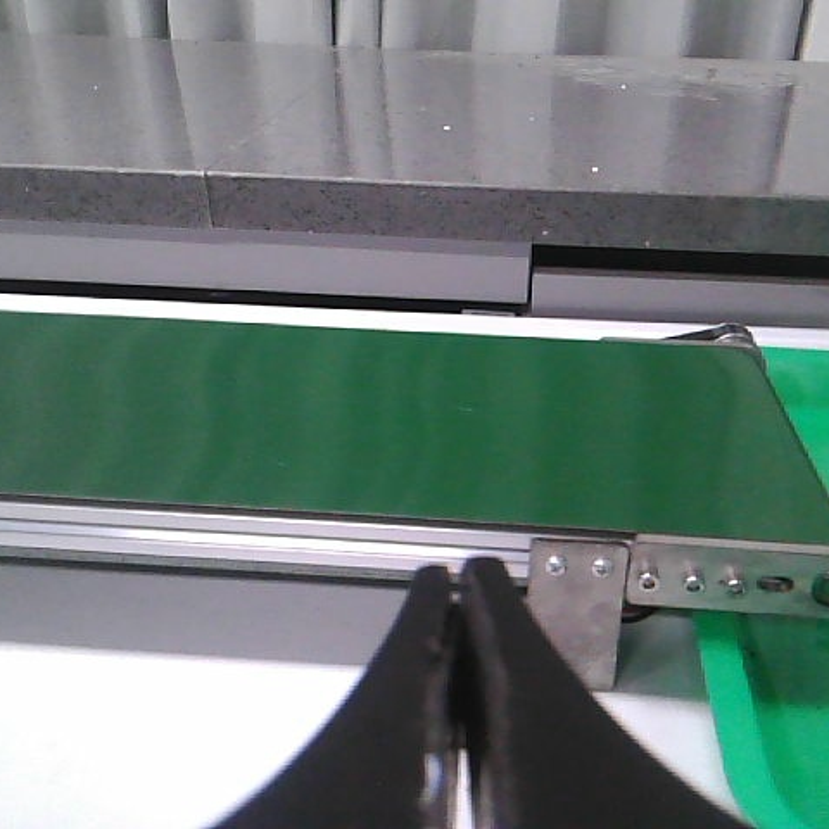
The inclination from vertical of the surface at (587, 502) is 88 degrees.
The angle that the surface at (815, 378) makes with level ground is 75 degrees.
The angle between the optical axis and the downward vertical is 58 degrees.
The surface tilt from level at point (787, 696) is 2 degrees.
